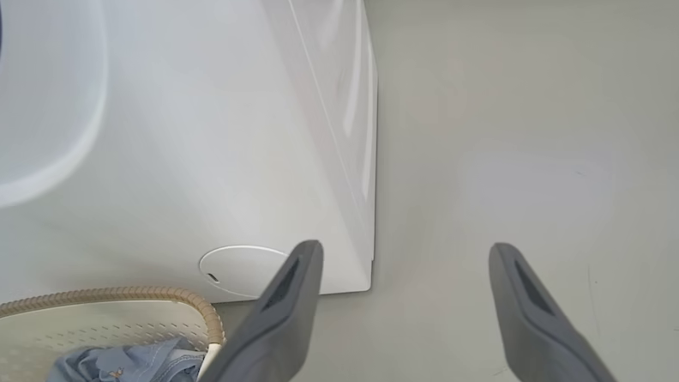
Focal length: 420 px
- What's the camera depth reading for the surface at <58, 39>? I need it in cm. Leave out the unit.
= 26
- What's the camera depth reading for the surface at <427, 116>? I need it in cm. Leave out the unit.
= 63
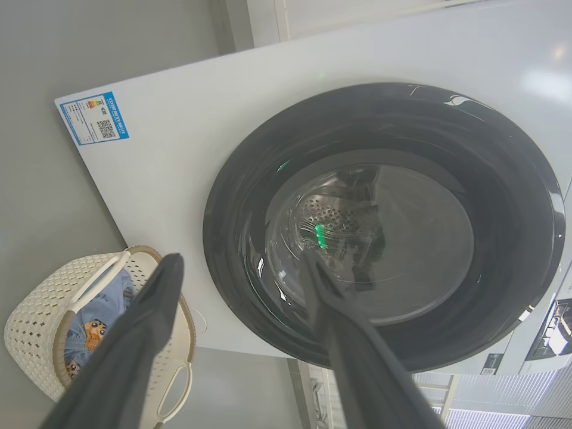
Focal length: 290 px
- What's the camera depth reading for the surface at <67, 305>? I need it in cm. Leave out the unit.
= 32
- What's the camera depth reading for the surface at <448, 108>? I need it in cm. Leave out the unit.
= 30
